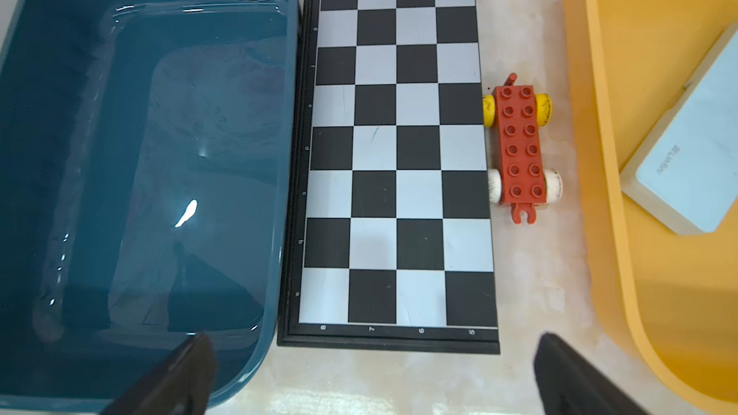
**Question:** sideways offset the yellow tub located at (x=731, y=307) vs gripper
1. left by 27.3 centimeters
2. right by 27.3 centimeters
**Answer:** 2

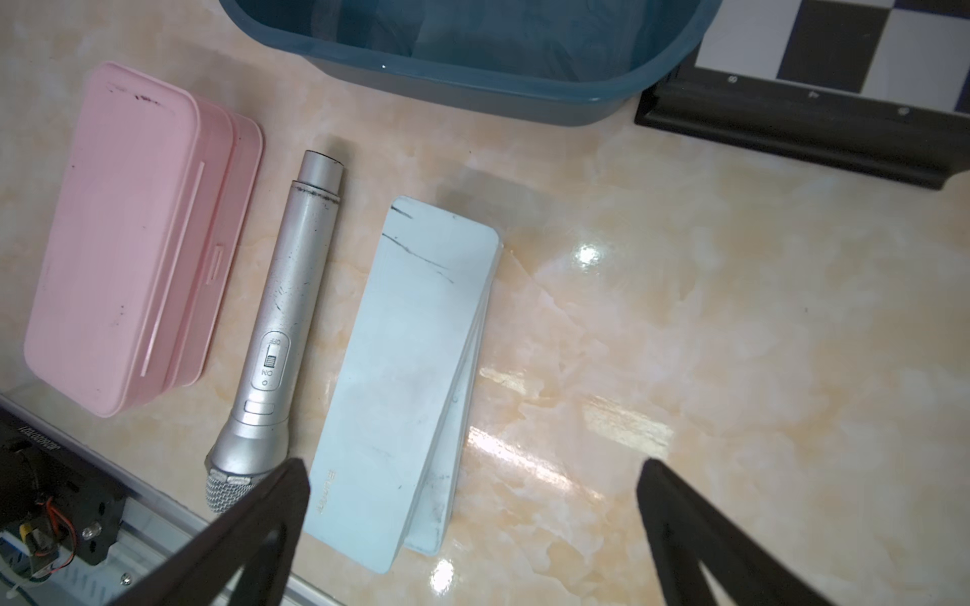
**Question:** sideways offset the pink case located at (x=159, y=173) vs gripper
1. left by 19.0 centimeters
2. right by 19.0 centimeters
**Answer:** 1

